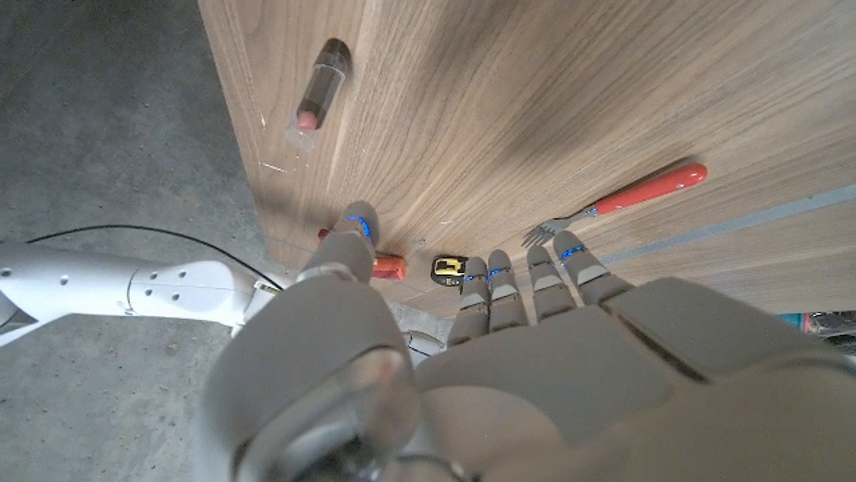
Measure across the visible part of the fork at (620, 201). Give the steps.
Physical span: about 18.0 cm
Edge pixels: (525, 238), (705, 169)
Span in pixels = sqrt((705 - 525)^2 + (238 - 169)^2) = 193 px
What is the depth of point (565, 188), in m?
0.28
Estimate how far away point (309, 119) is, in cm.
18.5
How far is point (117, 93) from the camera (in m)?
0.76
